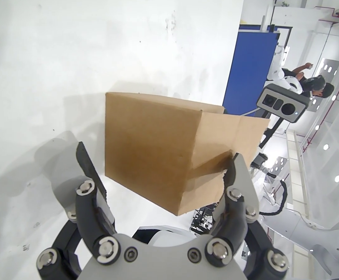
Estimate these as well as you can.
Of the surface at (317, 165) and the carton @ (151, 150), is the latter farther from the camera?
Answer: no
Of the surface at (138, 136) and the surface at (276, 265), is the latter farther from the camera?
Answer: no
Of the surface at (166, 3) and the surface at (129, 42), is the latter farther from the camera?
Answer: no
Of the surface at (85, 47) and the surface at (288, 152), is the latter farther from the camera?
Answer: yes
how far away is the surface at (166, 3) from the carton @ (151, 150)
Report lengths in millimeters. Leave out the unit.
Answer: 156
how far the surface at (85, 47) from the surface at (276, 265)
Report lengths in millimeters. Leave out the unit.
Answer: 159
